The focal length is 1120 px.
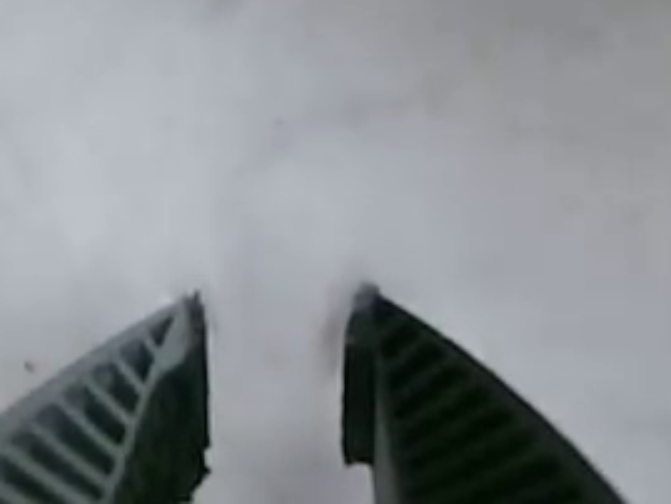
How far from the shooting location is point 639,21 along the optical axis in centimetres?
14.0

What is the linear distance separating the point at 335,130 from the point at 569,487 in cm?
6.6

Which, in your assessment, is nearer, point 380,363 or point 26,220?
point 380,363

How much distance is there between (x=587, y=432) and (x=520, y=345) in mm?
12

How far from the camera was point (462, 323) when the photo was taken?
0.142m

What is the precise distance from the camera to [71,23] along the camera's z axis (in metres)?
0.160

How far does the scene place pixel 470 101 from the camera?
0.144 m

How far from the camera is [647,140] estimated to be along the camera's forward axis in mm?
138

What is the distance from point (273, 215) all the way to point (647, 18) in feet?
0.175

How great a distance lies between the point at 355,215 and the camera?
0.481 feet

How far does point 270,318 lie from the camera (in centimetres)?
14.8

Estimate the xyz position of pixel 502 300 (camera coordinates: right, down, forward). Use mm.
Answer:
(20, 6, 141)

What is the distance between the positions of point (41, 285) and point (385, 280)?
49mm

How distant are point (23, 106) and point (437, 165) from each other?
6.1 cm

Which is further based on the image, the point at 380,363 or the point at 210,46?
the point at 210,46

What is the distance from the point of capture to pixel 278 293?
14.8 centimetres

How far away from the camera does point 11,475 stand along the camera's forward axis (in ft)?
0.339

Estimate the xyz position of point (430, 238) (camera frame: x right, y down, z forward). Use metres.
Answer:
(0.012, -0.002, 0.144)

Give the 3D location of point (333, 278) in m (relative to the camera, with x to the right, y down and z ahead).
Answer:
(0.000, 0.003, 0.147)
